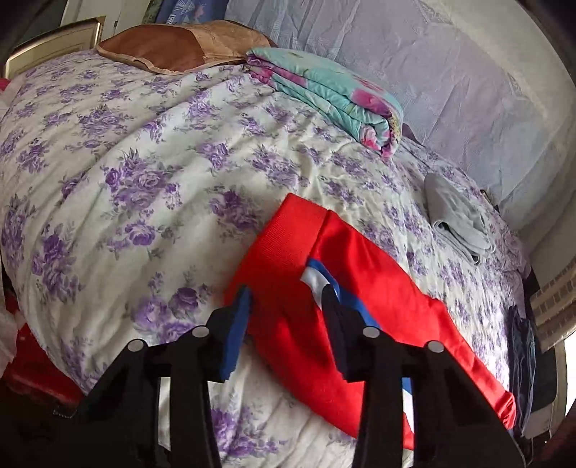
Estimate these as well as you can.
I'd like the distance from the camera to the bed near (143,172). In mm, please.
Roughly 155 mm from the viewpoint.

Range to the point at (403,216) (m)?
Looks like 0.338 m.

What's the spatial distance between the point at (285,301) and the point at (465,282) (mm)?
It's about 445 mm.

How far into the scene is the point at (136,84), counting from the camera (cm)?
Close to 23.4 cm.

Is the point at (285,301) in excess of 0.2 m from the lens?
nope

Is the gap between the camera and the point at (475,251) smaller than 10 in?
nope

